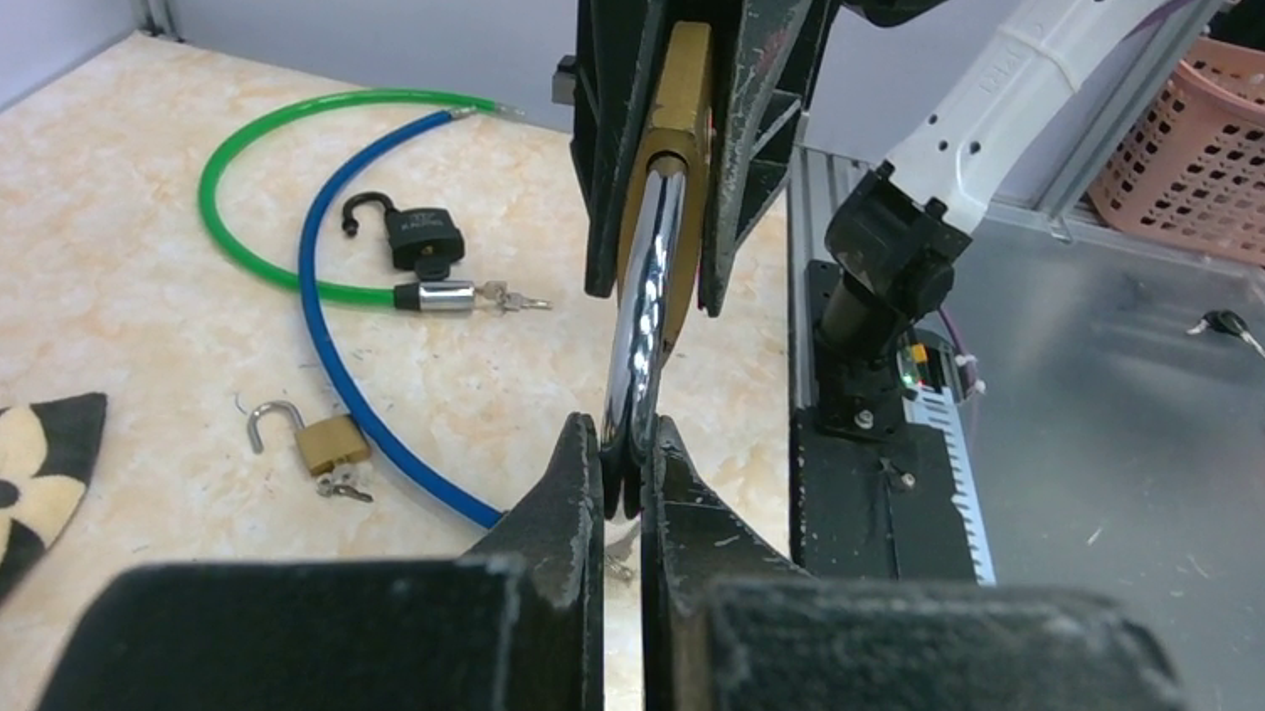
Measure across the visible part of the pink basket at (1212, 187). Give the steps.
Physical size ≈ 23.2 cm
Edge pixels: (1201, 251), (1244, 49)
Size in the image = √((1244 − 1201)² + (251 − 49)²) = 207 px
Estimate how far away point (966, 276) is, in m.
0.700
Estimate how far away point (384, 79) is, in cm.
82.0
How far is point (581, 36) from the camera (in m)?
0.212
